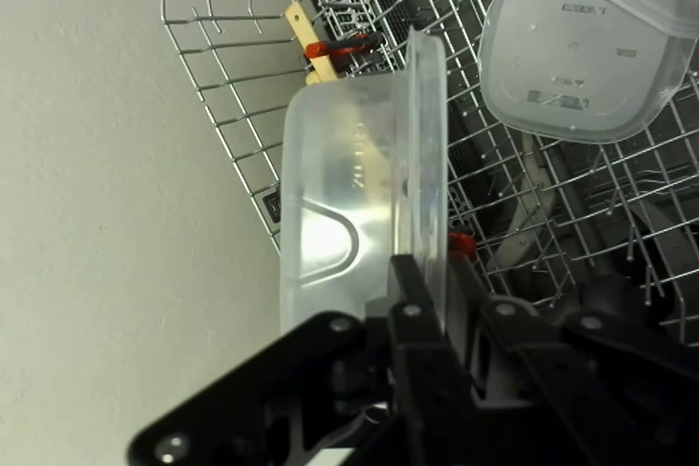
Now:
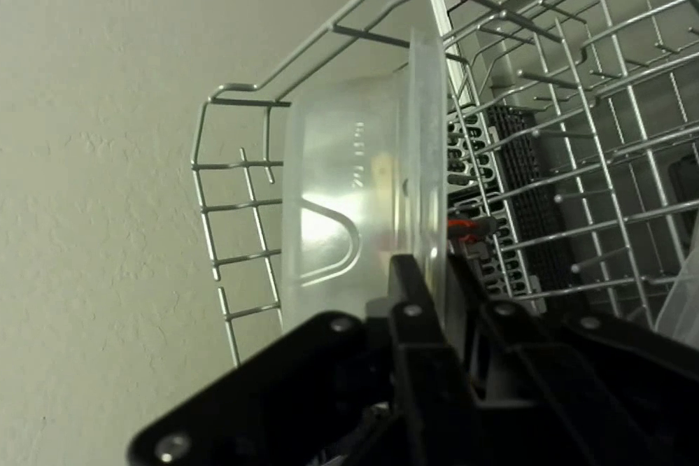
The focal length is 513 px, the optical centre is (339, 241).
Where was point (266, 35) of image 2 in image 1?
out of view
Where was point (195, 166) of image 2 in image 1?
[166, 22]
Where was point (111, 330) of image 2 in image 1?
[124, 166]
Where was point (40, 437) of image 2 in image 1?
[100, 238]
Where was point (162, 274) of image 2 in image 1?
[147, 126]
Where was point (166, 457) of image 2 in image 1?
on the gripper
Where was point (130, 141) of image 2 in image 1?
[94, 27]
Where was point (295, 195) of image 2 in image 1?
moved
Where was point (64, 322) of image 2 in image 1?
[91, 162]
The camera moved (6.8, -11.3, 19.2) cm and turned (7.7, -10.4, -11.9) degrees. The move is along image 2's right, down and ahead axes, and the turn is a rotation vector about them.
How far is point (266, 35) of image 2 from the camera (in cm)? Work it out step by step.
Match in image 1: out of view, so can't triangulate
Estimated depth ≈ 58.1 cm
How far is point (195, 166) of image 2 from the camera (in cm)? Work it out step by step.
Match in image 1: (166, 22)
Lens distortion: small
With the camera's turn undone = (166, 22) rotated by (-7.7, 10.4, 11.9) degrees = (307, 86)
Disparity in x = 307 - 195 = 112 px
Pixels from centre = 307 - 339 = -32 px
Depth = (focal length × move right - pixels from centre × move ahead) / disparity = (513 × 6.8 - (-32) × 19.2) / 112 = (3488.4 - (-614.4)) / 112 = 4102.8 / 112 = 36.6 cm
